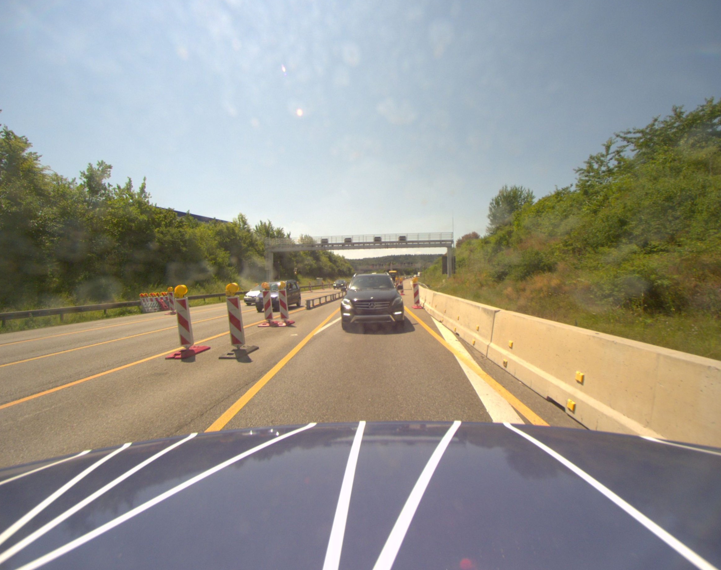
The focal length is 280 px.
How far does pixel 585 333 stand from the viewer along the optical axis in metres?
7.22

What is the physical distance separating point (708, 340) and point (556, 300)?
5500 mm

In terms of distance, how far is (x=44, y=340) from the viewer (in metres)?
9.97

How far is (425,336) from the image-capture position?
7.90 metres

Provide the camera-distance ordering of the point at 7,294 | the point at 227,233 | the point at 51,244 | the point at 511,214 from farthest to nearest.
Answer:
the point at 227,233
the point at 511,214
the point at 51,244
the point at 7,294

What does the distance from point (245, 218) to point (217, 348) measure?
48272mm

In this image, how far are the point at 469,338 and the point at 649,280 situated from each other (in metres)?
5.72

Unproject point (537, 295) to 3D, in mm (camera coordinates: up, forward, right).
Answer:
(-436, 11788, 7481)

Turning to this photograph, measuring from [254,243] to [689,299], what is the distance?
4860 cm

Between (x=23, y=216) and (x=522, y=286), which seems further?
(x=23, y=216)

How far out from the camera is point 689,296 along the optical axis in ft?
22.1

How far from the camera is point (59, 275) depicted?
18900 millimetres

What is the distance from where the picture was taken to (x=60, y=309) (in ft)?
52.7

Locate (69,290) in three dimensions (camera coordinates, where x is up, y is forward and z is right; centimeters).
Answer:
(-34, 1797, -1844)

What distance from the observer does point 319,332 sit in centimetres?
914

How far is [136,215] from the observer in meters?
23.5

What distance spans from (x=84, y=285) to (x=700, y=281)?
29.6m

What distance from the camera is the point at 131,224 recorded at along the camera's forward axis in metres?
24.5

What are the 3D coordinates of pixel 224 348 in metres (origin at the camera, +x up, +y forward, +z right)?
(-1.64, 7.41, -3.55)

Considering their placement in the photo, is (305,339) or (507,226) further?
(507,226)

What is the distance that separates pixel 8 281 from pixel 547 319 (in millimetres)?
27449

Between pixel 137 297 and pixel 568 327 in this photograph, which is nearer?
pixel 568 327

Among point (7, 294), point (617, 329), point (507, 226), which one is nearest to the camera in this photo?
point (617, 329)
